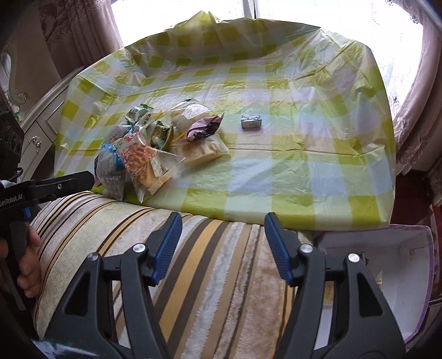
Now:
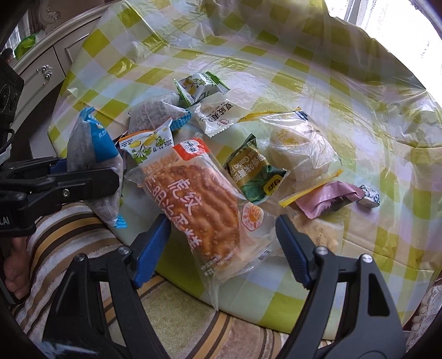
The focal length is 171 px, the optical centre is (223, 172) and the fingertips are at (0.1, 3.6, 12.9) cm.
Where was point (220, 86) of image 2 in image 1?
[148, 108]
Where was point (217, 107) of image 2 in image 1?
[144, 118]
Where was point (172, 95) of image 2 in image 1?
[123, 122]
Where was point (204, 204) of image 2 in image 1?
[135, 155]
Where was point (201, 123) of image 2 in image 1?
[138, 128]
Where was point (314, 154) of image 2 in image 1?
[188, 113]
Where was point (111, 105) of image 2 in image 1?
[93, 143]
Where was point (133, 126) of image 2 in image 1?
[107, 142]
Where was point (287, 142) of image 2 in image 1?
[175, 115]
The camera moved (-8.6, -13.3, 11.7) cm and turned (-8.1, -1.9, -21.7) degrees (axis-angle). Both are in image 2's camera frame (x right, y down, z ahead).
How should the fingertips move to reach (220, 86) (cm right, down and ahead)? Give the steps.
Same point in image 1: (148, 108)
Lens distortion: too large to triangulate
Depth by eye ≈ 21.9 cm
Right of the camera ≈ -0.4 cm
Down from the camera ≈ -12.2 cm
From the fingertips = (right, down, depth) - fingertips = (-0.4, -12.2, 21.9) - (0.1, 3.6, 12.9) = (-0.5, -15.8, 9.0) cm
If I closed now, would that point be between the fingertips? no
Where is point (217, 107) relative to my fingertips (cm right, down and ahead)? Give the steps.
Same point in image 1: (144, 118)
Lens distortion: too large to triangulate
Depth by eye ≈ 18.2 cm
Right of the camera ≈ -0.7 cm
Down from the camera ≈ -7.3 cm
From the fingertips = (right, down, depth) - fingertips = (-0.7, -7.3, 18.2) - (0.1, 3.6, 12.9) = (-0.8, -10.9, 5.3) cm
If I closed now, would that point be between the fingertips? no
